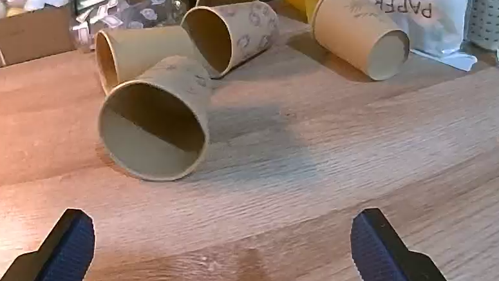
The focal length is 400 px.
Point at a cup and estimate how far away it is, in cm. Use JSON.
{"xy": [154, 129], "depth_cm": 30.1}
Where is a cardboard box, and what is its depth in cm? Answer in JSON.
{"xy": [29, 36], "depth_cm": 47.8}
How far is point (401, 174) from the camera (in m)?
0.24
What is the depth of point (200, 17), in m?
0.38
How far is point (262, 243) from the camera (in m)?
0.21
